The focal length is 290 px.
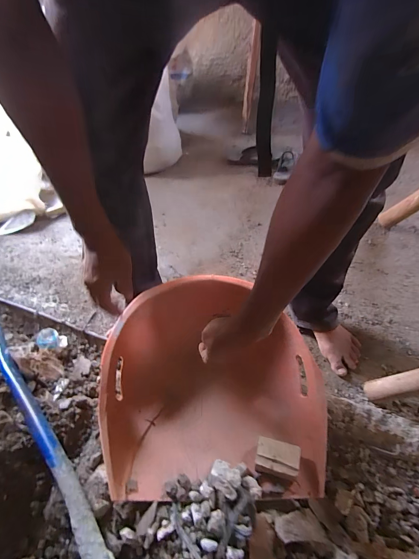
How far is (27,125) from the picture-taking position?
1.200 ft

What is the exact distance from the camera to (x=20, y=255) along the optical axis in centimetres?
98.8

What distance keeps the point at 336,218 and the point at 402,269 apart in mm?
730

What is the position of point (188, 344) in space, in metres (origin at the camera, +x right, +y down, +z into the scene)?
(-0.056, 0.166, 0.712)

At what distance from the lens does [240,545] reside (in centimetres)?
41.4

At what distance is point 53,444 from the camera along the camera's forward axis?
495mm

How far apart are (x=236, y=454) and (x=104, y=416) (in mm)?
254

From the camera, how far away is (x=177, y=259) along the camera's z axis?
3.146 feet

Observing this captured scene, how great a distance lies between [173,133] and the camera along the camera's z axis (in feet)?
4.314

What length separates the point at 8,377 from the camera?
0.598 meters

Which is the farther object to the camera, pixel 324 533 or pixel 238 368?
pixel 238 368

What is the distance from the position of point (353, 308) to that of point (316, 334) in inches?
6.39

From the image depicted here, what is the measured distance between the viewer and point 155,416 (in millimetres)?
574

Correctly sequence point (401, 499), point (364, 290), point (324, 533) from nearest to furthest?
point (324, 533) → point (401, 499) → point (364, 290)

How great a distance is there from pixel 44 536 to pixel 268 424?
1.476ft

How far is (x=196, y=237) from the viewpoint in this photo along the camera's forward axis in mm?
1033

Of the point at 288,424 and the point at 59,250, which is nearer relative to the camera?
the point at 288,424

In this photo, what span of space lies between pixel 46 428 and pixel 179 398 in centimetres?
26.6

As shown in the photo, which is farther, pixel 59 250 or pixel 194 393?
pixel 59 250

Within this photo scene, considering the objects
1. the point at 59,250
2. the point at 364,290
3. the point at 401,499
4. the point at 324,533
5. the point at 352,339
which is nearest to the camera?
the point at 324,533

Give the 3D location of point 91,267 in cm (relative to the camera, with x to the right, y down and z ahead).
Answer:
(-18.0, -1.6, 43.0)

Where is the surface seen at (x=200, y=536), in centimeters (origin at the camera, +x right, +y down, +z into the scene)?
(-1.5, 40.0, 41.9)

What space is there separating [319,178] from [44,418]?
62.2 cm
